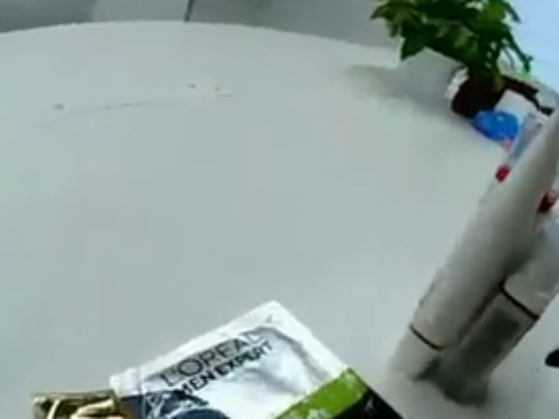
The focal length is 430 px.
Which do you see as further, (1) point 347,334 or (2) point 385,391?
(1) point 347,334

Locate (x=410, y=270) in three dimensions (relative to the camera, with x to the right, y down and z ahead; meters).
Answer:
(0.107, 0.047, 0.337)

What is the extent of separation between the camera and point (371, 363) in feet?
0.786

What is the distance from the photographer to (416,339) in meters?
0.225

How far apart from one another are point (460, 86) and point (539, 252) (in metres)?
1.027

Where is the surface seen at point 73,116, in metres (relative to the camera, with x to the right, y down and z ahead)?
(-0.224, -0.114, 0.431)

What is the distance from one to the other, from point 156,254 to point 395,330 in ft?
0.550

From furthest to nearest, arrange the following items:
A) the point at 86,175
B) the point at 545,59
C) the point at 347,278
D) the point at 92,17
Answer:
the point at 92,17 → the point at 545,59 → the point at 86,175 → the point at 347,278

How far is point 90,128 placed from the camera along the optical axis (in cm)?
41.4

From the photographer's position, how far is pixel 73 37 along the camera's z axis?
76.6cm

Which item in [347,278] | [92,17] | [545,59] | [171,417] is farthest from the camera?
[92,17]

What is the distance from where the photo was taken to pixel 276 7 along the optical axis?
2743 mm

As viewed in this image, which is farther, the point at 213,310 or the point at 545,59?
the point at 545,59

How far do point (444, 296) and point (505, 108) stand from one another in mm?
867

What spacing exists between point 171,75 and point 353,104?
1.003ft

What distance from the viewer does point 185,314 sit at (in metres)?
0.237

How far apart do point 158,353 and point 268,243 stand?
0.422 feet

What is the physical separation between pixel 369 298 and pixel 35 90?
48.6 cm

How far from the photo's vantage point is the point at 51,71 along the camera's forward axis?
0.555 meters

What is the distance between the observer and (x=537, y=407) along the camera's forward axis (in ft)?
0.789

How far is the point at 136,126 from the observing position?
43.8 centimetres

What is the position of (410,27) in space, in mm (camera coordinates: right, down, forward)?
(287, -432, 891)
